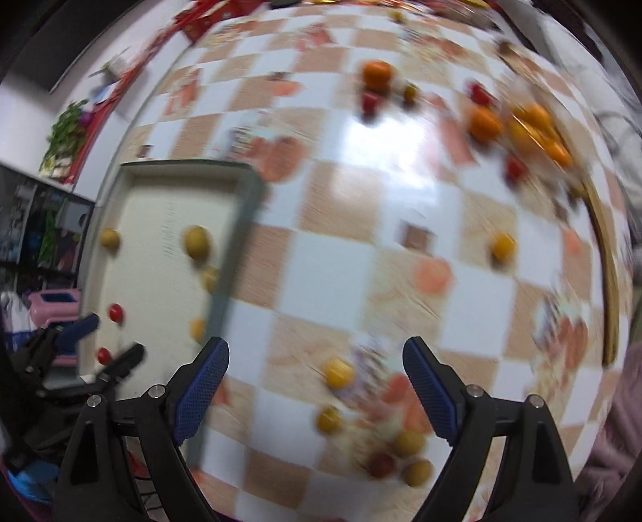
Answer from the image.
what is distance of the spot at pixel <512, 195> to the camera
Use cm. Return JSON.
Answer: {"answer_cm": 16.1}
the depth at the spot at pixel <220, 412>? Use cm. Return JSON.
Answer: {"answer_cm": 18.9}
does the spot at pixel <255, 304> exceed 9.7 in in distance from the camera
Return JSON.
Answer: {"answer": false}
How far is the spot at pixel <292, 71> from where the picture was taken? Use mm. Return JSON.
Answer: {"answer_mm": 223}
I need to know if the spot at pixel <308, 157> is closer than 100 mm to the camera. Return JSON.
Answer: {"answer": false}
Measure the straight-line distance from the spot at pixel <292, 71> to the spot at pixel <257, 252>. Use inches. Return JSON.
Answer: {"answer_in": 9.0}
